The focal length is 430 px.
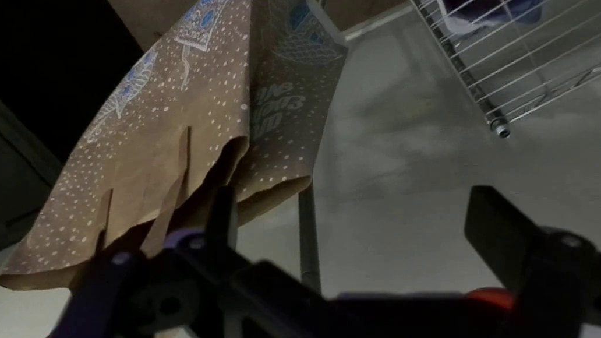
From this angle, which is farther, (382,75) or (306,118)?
(382,75)

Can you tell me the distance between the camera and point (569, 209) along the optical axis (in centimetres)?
68.3

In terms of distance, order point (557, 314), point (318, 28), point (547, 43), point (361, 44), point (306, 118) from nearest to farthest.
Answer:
point (557, 314) < point (306, 118) < point (318, 28) < point (547, 43) < point (361, 44)

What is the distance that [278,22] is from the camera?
42.5cm

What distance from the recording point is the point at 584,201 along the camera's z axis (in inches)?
26.78

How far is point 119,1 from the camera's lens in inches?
62.44

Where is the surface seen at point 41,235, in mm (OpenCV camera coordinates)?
(-252, 64, 402)

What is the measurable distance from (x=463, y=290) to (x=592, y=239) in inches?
7.50

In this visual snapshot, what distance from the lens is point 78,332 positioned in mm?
81

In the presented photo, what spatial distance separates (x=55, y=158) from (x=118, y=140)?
88.0cm

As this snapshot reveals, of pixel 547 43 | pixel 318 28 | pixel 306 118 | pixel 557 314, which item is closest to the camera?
pixel 557 314

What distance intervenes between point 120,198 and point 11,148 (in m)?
1.05

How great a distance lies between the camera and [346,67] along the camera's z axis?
1.36 meters

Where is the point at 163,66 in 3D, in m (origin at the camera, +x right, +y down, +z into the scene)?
(-0.141, -0.105, 0.429)

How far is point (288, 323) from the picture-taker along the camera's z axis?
0.08 metres

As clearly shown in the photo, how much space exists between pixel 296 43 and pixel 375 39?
103.4 centimetres

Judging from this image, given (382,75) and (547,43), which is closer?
(547,43)

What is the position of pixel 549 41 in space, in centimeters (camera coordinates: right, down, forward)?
(55.2, -28.5, 98.3)

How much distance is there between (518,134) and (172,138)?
70.7 centimetres

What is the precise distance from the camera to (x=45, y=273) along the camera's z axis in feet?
1.19

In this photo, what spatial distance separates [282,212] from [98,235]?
2.192 ft

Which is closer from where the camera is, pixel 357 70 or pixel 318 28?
pixel 318 28

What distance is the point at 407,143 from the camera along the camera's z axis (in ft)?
3.16
